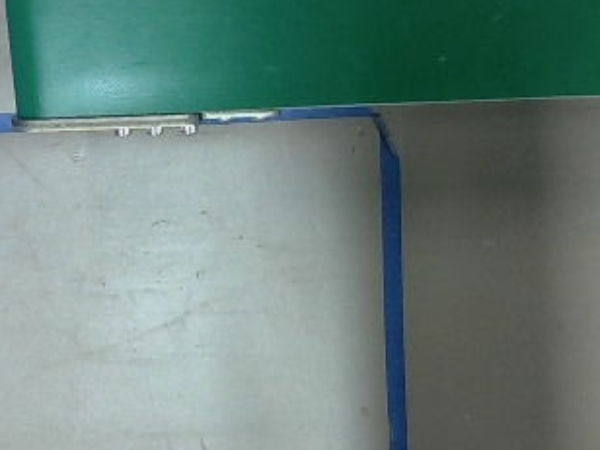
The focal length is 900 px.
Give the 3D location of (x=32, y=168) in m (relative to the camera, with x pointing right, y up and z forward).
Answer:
(-0.136, 0.029, 0.462)

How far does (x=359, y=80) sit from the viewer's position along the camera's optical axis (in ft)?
1.246

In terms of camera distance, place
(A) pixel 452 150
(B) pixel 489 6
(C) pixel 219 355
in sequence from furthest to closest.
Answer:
(C) pixel 219 355, (A) pixel 452 150, (B) pixel 489 6

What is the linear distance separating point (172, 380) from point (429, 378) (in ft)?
0.448

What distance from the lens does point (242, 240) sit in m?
0.469

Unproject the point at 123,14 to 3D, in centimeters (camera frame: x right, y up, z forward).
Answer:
(-7.4, 8.8, 37.5)

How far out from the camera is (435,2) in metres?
0.372

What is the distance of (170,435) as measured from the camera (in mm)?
497

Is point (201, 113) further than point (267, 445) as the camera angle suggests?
No

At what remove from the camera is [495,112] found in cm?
45.0

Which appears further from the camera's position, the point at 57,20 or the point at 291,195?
the point at 291,195

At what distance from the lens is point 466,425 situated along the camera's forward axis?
0.492 meters

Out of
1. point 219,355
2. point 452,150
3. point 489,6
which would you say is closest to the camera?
point 489,6

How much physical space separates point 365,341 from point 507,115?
0.139 m

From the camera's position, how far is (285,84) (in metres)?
0.381

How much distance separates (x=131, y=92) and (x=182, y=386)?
7.00 inches

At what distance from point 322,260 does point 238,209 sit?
5.1 cm

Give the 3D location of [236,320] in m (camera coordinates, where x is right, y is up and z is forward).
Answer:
(-0.033, -0.050, 0.480)

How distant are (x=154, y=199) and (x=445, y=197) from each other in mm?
148

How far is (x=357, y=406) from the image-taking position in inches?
19.31

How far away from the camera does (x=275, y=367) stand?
1.594 ft

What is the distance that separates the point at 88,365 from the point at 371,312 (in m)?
0.152

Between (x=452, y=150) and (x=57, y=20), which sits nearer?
(x=57, y=20)
